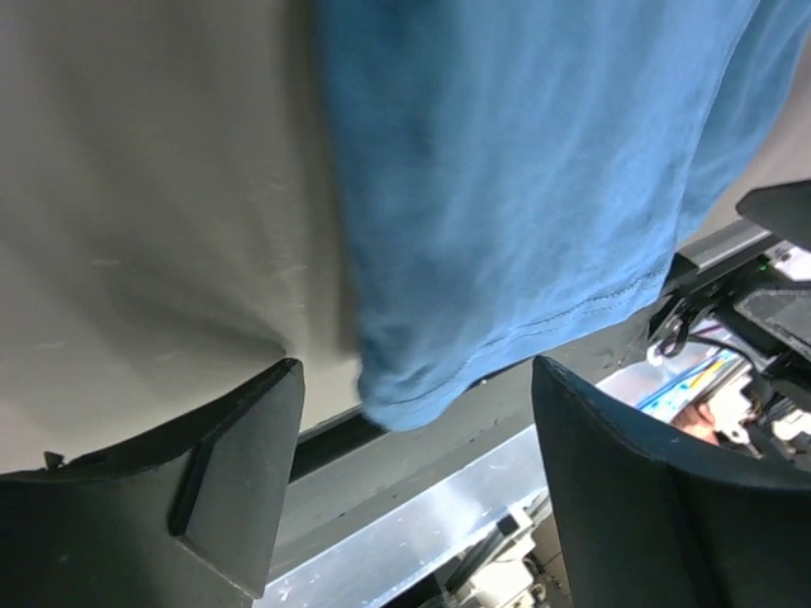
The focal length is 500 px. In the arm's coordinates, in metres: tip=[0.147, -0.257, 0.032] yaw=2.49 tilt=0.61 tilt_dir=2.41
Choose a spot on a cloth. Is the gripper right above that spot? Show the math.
Cloth: at (534, 151)
Going straight down, the gripper lands at: (415, 368)
Offset right in the picture ≈ 0.037 m
Offset up in the picture ≈ 0.059 m
Picture right, in the arm's axes = (cos(yaw), sin(yaw)) = (cos(2.49), sin(2.49)) = (-0.795, 0.606)
Picture up, in the arm's axes = (-sin(yaw), cos(yaw)) = (-0.606, -0.795)
Move = offset right × picture right + offset up × picture up = 0.037 × (-0.795, 0.606) + 0.059 × (-0.606, -0.795) = (-0.065, -0.024) m
New position = tip + move = (0.147, -0.257) + (-0.065, -0.024) = (0.082, -0.281) m
Distance to move = √((-0.065)² + (-0.024)²) = 0.069 m
Lined up (within 0.02 m)? 0.069 ≥ 0.02, so no
